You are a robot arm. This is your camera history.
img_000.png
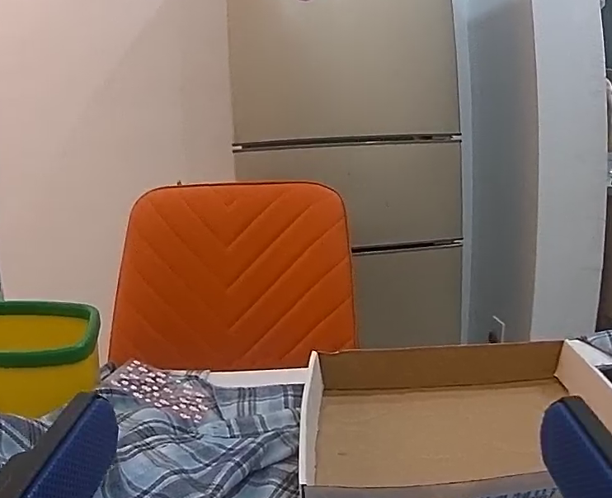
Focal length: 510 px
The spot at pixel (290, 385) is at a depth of 18.4 inches.
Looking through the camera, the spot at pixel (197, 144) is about 61.2 inches away.
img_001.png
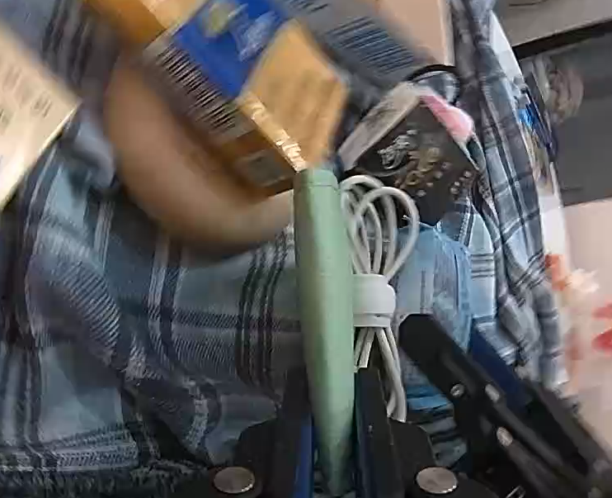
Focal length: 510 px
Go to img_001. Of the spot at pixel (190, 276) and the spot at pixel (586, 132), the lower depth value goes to the spot at pixel (190, 276).
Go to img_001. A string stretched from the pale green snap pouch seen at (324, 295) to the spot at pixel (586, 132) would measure 113.2 inches.
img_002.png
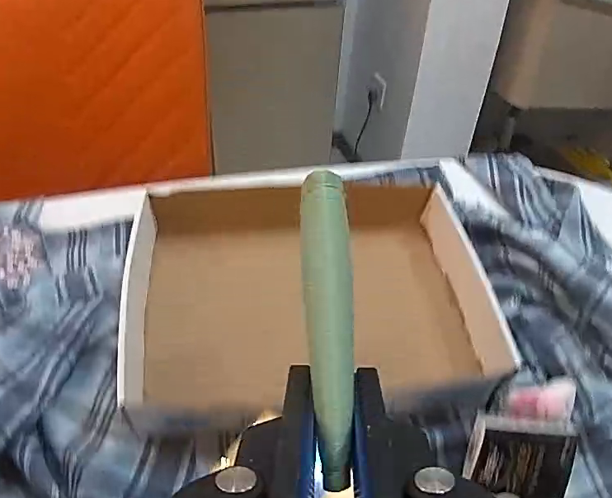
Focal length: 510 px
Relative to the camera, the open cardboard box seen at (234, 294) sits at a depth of 14.3 inches.
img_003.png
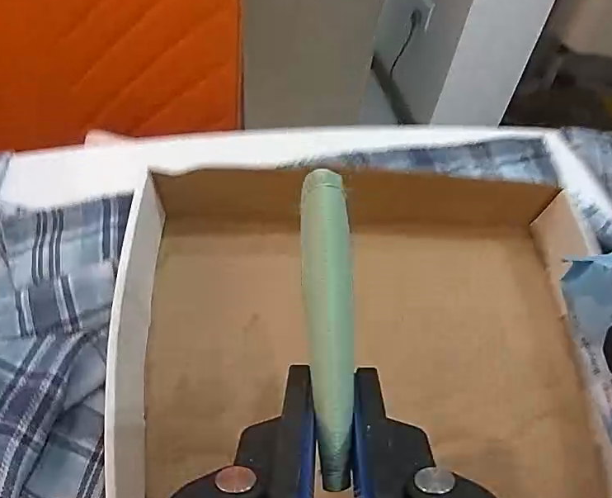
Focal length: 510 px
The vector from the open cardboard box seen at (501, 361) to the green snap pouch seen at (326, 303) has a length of 7.1 inches.
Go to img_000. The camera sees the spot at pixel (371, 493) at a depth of 10.5 inches.
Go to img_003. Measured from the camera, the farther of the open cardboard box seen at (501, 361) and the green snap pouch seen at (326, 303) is the open cardboard box.
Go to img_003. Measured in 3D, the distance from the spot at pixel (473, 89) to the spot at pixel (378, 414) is 51.9 inches.
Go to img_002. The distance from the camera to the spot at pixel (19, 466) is 9.2 inches.
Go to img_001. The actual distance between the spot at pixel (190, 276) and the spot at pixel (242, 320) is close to 1.0 inches.
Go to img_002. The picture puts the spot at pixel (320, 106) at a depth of 45.7 inches.
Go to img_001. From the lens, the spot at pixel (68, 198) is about 4.8 inches away.
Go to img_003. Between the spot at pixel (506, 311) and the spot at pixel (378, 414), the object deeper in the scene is the spot at pixel (506, 311).
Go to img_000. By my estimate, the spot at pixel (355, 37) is 41.1 inches from the camera.
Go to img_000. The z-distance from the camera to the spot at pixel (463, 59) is 62.1 inches.
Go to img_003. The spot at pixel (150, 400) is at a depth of 8.5 inches.
